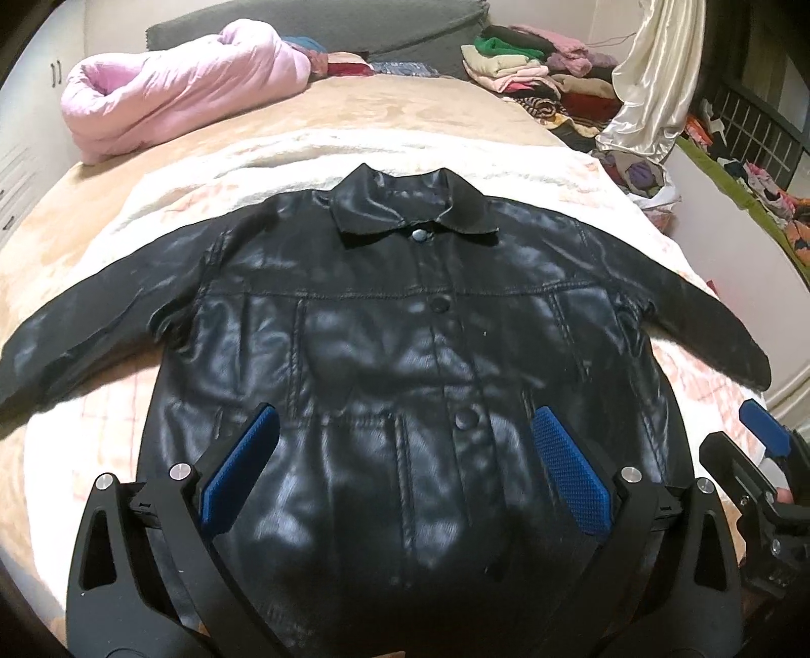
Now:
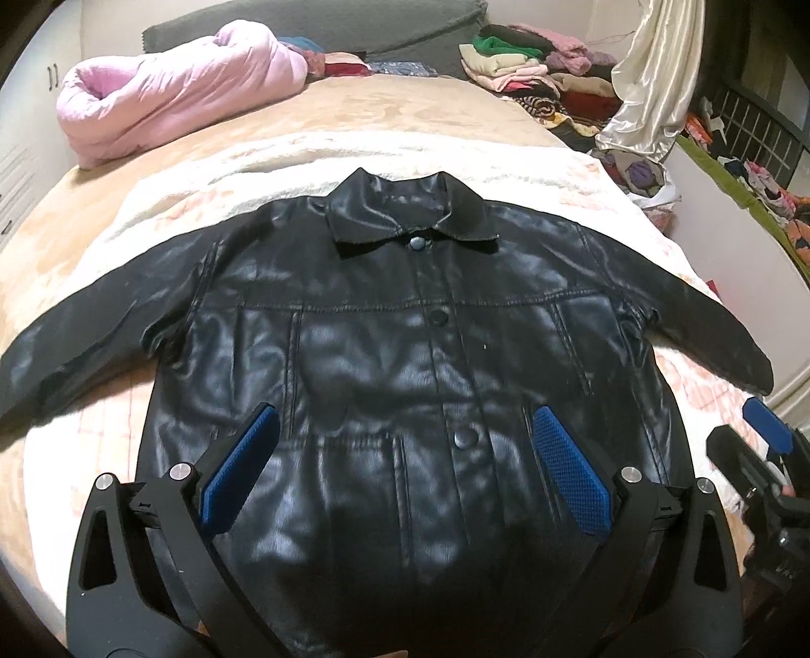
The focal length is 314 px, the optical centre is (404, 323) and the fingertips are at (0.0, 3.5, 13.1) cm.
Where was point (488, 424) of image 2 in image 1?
[488, 406]
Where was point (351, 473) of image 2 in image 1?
[354, 451]
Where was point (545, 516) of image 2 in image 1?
[546, 501]
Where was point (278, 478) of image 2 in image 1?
[282, 456]
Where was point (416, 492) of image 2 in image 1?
[418, 471]
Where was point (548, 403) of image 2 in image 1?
[547, 393]
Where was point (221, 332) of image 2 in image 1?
[228, 318]
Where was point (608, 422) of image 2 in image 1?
[608, 415]
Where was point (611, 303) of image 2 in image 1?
[608, 295]
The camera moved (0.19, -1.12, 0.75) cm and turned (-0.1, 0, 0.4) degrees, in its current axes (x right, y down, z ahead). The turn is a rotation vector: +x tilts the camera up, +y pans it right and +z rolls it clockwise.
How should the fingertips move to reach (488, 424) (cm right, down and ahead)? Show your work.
Match in image 1: (488, 406)
Lens distortion: too large to triangulate
Depth ≈ 19.8 cm
Right of the camera ≈ 5.6 cm
Down from the camera ≈ 6.8 cm
From the fingertips = (right, down, depth) - fingertips = (5.6, 6.8, 19.8) - (0.0, 3.5, 13.1) = (5.6, 3.3, 6.7) cm
Is that point where the fingertips would close? no
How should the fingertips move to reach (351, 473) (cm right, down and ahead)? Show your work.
Match in image 1: (354, 451)
Lens distortion: too large to triangulate
Depth ≈ 16.7 cm
Right of the camera ≈ -3.1 cm
Down from the camera ≈ 8.8 cm
From the fingertips = (right, down, depth) - fingertips = (-3.1, 8.8, 16.7) - (0.0, 3.5, 13.1) = (-3.1, 5.3, 3.6) cm
Is that point where the fingertips would close? no
